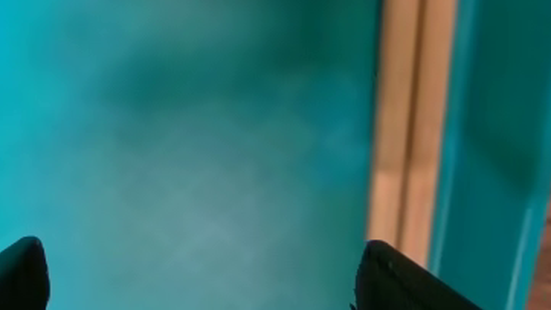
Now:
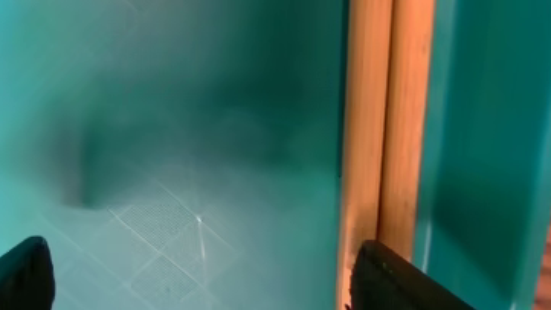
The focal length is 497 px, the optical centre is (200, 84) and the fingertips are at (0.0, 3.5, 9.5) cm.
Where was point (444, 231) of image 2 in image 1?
[469, 147]
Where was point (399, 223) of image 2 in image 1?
[426, 148]
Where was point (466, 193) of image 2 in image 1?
[487, 124]
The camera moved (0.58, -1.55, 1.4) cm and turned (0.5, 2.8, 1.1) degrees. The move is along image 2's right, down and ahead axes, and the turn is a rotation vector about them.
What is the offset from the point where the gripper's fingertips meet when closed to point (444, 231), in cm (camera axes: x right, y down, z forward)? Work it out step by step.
Match in image 1: (469, 147)
Lens distortion: small
With the camera's turn undone = (469, 147) rotated by (-0.5, -2.8, -1.1) degrees = (440, 145)
Shift in y = 145 - 231 = -86 px
Pixels from centre = 145 - 84 = 61 px
Depth = (focal length * move down - pixels from centre * move ahead) / shift = (497 * (-1.55) - 61 * 1.4) / (-86) = (-770.35 - 85.4) / (-86) = -855.75 / (-86) = 10.0 cm
Right of the camera = (x - centre x) * depth / focal length = (444 - 200) * 10.0 / 497 = 4.9 cm
Down from the camera = (y - centre y) * depth / focal length = (231 - 84) * 10.0 / 497 = 3.0 cm
From the fingertips = (right, down, depth) - fingertips = (4.9, 3.0, 10.0) - (0.0, 3.5, 9.5) = (4.9, -0.5, 0.5) cm
If I closed now, would that point be between the fingertips? maybe
